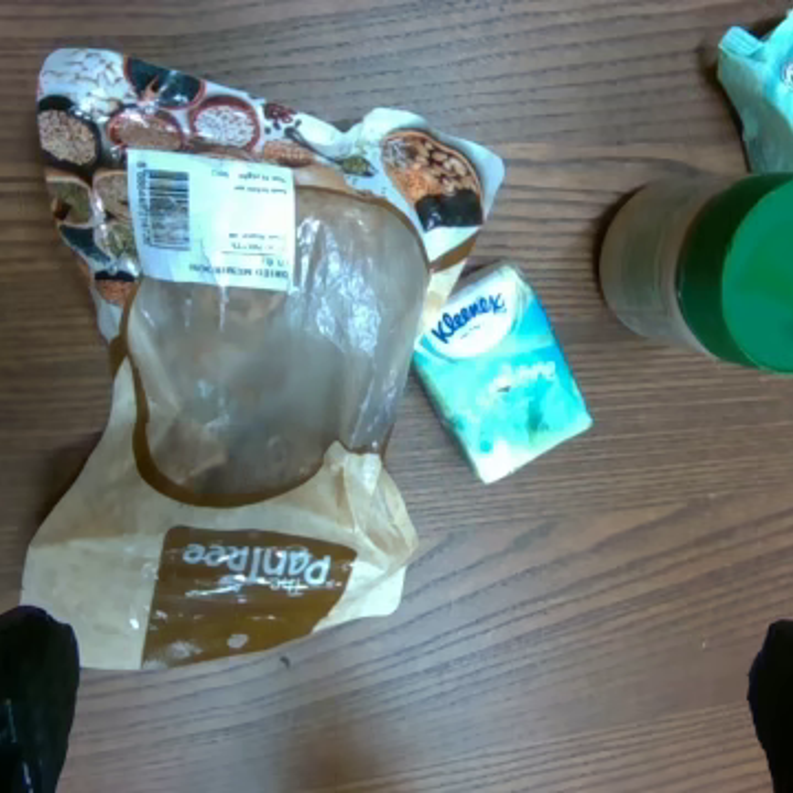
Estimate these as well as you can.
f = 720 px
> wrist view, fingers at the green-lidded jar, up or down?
up
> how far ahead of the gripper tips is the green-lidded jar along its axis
about 15.3 cm
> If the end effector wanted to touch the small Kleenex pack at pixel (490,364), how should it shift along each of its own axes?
right 3.1 cm, down 3.7 cm and forward 18.2 cm
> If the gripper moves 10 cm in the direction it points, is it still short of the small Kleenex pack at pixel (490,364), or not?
yes
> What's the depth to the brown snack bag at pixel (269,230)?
about 22.1 cm
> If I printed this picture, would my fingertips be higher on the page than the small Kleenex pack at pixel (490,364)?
no
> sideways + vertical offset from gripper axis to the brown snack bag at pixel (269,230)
left 4.3 cm and up 2.2 cm
